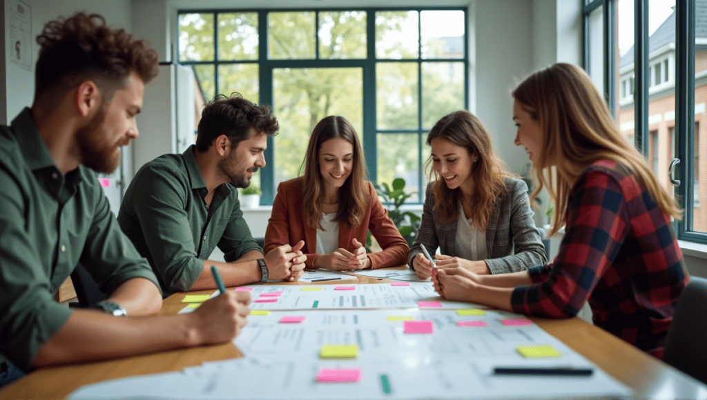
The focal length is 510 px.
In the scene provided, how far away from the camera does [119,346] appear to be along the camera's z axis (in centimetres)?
91

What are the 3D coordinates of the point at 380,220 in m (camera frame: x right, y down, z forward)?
(0.13, 0.10, 2.50)

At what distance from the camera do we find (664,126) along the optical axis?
10.4 ft

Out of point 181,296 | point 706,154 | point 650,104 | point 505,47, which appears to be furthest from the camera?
point 505,47

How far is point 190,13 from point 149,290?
5.15m

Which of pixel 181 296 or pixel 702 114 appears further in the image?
pixel 702 114

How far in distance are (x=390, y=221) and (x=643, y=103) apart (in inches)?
83.1

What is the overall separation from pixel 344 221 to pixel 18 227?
1.61 meters

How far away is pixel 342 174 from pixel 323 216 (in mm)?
228

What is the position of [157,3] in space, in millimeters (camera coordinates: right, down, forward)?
(-2092, -2107, 5426)

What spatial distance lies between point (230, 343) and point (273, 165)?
15.8 feet

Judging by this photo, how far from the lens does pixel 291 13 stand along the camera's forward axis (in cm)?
563

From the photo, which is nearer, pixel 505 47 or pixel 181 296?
pixel 181 296

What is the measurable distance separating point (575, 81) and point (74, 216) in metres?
1.31

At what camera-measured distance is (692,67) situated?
286cm

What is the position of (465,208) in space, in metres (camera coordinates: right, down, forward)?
(0.49, 0.04, 2.24)

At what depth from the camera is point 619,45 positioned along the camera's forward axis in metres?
3.92

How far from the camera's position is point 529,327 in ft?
3.59

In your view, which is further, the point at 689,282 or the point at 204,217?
the point at 204,217

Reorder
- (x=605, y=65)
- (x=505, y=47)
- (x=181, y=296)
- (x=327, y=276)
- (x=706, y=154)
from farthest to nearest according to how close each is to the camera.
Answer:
(x=505, y=47)
(x=605, y=65)
(x=706, y=154)
(x=327, y=276)
(x=181, y=296)

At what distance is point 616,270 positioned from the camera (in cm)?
127

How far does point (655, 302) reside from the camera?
1.24 m

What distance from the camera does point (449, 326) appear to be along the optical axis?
111 cm
